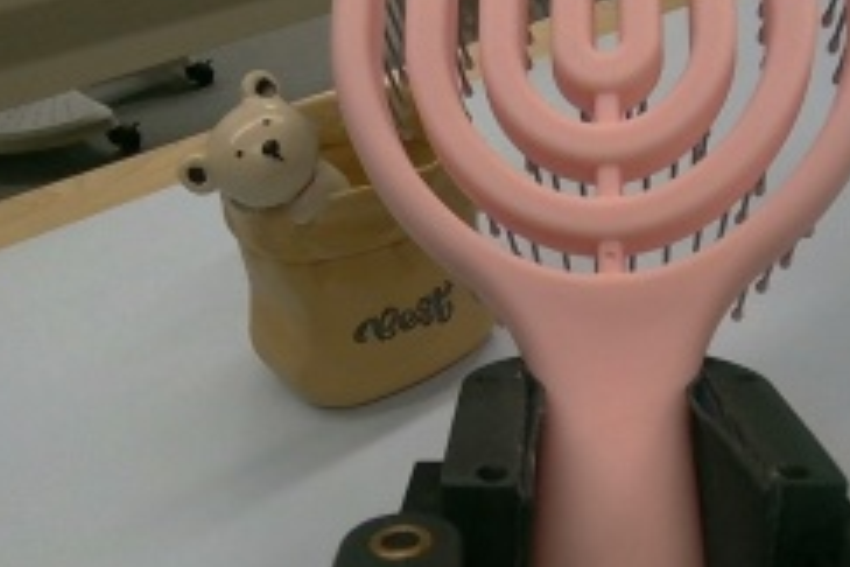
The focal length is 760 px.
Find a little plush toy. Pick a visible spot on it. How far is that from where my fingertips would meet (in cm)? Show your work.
Where the fingertips would meet: pixel (594, 428), depth ~ 11.4 cm
Little plush toy: pixel (264, 166), depth ~ 18.6 cm
Forward = object depth - fingertip depth = 18.6 - 11.4 = 7.2 cm
Right of the fingertips ~ -7.5 cm
Down from the fingertips ~ -6.0 cm
Total distance = sqrt(forward**2 + right**2 + down**2) = sqrt(7.2**2 + (-7.5)**2 + (-6.0)**2) = 12.0 cm
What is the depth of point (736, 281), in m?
0.087
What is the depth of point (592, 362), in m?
0.086
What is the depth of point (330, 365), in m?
0.237
